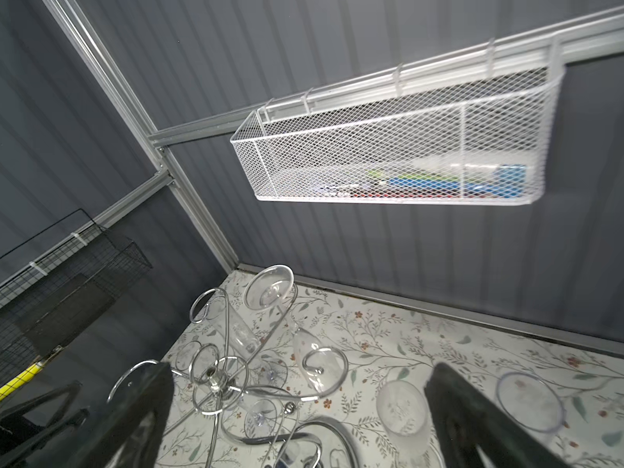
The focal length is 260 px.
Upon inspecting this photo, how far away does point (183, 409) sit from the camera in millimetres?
609

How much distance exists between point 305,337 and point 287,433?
0.185 metres

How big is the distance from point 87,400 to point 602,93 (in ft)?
3.557

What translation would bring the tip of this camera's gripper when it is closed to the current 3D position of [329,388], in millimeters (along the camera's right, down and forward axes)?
(40, 245, 444)

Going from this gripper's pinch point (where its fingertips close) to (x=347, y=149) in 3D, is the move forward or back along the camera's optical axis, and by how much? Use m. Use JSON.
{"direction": "forward", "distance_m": 0.267}

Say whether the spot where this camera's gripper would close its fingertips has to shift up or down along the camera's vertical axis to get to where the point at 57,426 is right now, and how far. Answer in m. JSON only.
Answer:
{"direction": "down", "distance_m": 0.154}

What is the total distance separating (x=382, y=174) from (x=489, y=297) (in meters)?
0.370

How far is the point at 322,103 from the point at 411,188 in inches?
7.47

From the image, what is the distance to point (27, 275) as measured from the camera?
517 millimetres

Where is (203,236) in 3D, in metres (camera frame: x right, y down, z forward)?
(-0.374, 0.006, 0.883)

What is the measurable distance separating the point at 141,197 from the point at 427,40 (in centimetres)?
72.7

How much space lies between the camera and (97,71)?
597 mm

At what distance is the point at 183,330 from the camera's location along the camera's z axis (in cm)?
84.9

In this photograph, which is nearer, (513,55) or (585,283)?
(513,55)

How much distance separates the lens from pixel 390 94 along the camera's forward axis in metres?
0.350

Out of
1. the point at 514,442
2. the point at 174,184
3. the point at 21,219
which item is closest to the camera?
the point at 514,442

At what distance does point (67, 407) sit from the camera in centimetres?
35.5

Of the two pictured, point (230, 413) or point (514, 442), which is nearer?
point (514, 442)

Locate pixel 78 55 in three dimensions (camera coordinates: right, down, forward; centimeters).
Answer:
(-54.3, -39.1, 57.6)

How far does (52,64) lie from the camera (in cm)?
53.9

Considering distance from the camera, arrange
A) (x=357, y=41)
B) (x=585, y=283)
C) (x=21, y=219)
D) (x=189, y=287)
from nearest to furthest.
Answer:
(x=357, y=41)
(x=585, y=283)
(x=21, y=219)
(x=189, y=287)

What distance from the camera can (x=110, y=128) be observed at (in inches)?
25.14

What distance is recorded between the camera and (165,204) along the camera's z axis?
77.1 centimetres

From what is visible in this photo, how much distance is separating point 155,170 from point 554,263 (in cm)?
92.2

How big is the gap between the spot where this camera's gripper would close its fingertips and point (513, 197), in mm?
283

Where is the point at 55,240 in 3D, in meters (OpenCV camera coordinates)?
(-0.581, 0.014, 0.567)
